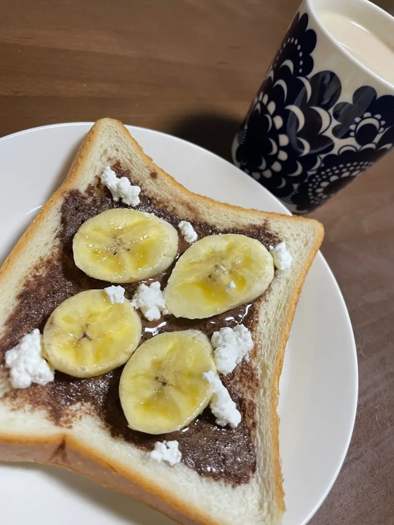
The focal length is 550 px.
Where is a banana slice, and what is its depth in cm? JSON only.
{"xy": [218, 275], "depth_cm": 21.1}
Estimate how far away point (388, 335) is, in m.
0.26
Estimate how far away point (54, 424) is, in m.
0.19
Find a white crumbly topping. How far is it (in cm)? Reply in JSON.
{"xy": [28, 362], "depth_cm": 18.5}
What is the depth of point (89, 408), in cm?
19.5
